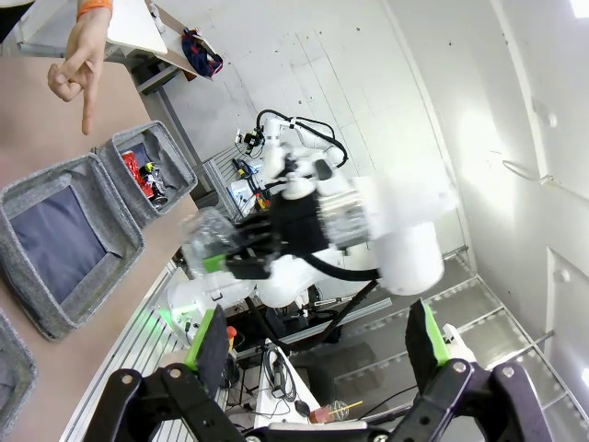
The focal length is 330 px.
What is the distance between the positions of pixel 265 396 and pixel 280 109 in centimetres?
296.4

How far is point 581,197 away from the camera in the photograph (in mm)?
1664

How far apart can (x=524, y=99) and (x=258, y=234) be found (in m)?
2.341

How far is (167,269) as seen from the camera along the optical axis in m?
1.036

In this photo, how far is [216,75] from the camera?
3.229 meters

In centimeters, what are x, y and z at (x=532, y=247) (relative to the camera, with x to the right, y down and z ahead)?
(206.9, 18.3, 245.5)

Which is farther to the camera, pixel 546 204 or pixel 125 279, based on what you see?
pixel 546 204

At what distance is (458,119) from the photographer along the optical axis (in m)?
2.911

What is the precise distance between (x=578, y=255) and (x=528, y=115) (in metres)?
1.090

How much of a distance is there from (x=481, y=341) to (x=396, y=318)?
3.293ft

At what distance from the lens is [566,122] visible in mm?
1560

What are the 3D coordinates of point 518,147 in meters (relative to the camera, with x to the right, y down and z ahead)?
(1.744, -0.624, 2.204)

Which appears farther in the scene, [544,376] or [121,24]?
[544,376]

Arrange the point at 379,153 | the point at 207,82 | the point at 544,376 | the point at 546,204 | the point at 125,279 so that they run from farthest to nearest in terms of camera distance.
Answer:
the point at 379,153
the point at 207,82
the point at 544,376
the point at 546,204
the point at 125,279

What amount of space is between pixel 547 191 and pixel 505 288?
1512mm

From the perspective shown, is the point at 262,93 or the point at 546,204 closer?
the point at 546,204

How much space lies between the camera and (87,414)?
499mm

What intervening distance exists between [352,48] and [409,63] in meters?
0.644

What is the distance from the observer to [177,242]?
0.883 metres

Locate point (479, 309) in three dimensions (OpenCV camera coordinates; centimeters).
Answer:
(190.9, 88.2, 311.9)

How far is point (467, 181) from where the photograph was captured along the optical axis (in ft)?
10.701

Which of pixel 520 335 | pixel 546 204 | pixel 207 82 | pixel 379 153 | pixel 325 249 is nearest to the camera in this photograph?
pixel 325 249

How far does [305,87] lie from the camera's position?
3.280 meters
